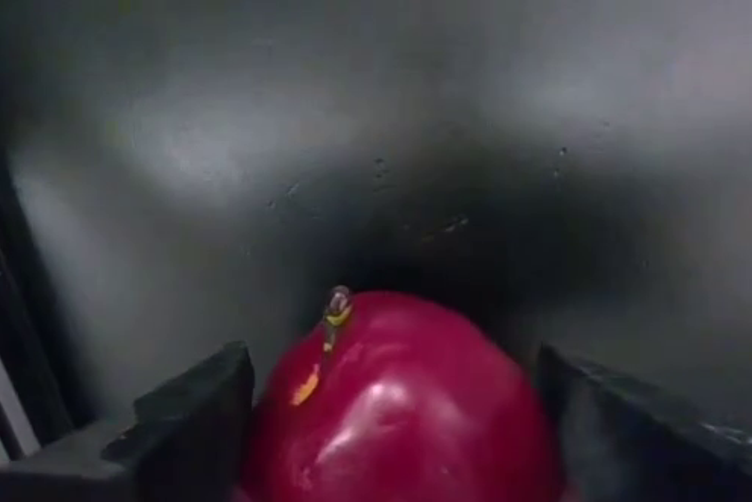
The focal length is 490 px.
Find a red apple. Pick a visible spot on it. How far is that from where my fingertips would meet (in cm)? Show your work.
Where the fingertips would meet: at (398, 363), depth ≈ 11.0 cm
Red apple: at (393, 425), depth ≈ 8.2 cm
Forward = object depth - fingertip depth = 8.2 - 11.0 = -2.8 cm
Right of the fingertips ≈ -0.3 cm
Down from the fingertips ≈ 0.6 cm
Straight-line distance = √(forward² + right² + down²) = √((-2.8)² + (-0.3)² + 0.6²) = 2.9 cm
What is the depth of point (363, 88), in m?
0.116
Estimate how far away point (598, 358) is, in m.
0.130
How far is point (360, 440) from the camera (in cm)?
8.2
